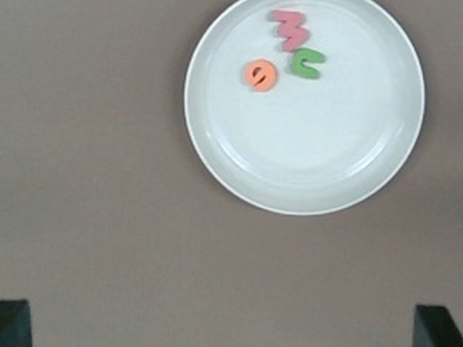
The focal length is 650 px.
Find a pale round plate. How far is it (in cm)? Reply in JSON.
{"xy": [309, 146], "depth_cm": 56.4}
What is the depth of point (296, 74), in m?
0.550
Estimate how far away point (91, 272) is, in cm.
59.3
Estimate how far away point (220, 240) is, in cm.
58.6
